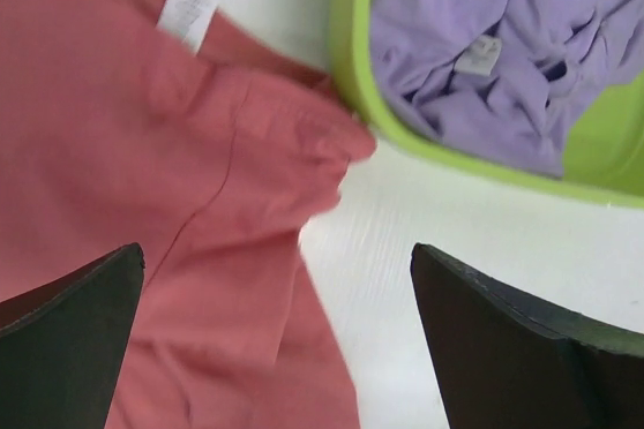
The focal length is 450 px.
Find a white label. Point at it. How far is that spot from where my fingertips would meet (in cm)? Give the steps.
Where the fingertips would meet: pixel (275, 254), depth ≈ 14.9 cm
White label: pixel (186, 16), depth ≈ 25.1 cm
Ahead = object depth - fingertip depth = 25.1 - 14.9 = 10.2 cm
Right of the fingertips ≈ -5.1 cm
Down from the fingertips ≈ -12.0 cm
Total distance = sqrt(ahead^2 + right^2 + down^2) = sqrt(10.2^2 + (-5.1)^2 + (-12.0)^2) = 16.6 cm
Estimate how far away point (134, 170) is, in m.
0.255
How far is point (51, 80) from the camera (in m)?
0.233
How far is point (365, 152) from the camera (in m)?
0.285
